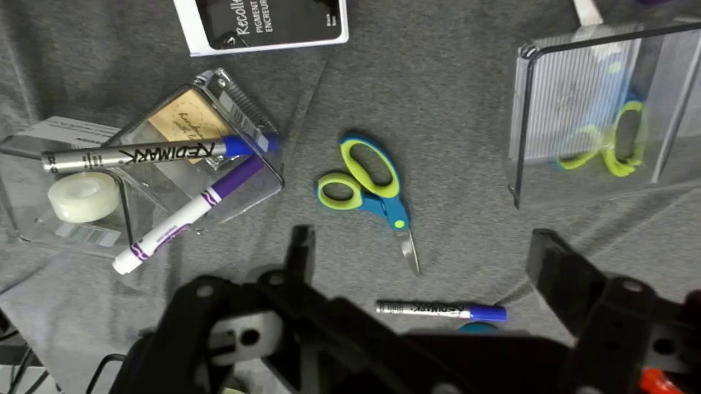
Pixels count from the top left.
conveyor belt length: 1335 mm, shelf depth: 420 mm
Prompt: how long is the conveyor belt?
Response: The conveyor belt is 1335 mm long.

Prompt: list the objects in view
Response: scissors, markers, tape roll, clear containers, black-and-white package, gripper

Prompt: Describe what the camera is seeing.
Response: A black gripper is over a gray cloth with scissors, markers, a roll of tape and clear plastic containers spread on it.

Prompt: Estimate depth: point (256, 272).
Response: It's 485 mm away.

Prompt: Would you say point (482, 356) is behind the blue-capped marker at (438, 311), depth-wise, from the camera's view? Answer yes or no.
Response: No.

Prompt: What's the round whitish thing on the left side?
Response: It's a roll of tape.

